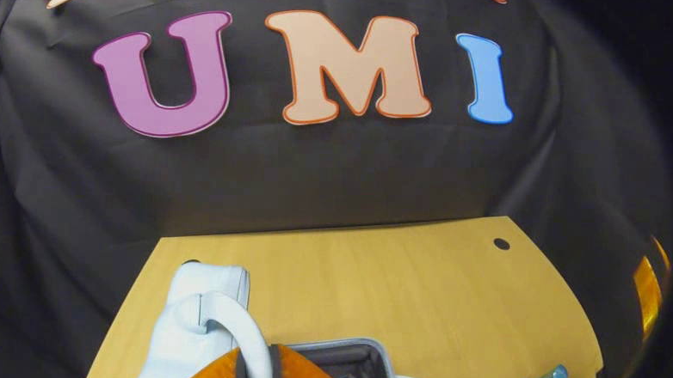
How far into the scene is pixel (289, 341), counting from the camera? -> 16.4 inches
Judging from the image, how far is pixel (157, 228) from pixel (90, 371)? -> 20.7 inches
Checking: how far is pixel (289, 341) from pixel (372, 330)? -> 6.2 inches
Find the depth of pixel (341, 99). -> 23.4 inches
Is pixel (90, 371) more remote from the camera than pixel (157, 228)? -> no
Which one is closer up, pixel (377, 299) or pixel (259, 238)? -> pixel (377, 299)
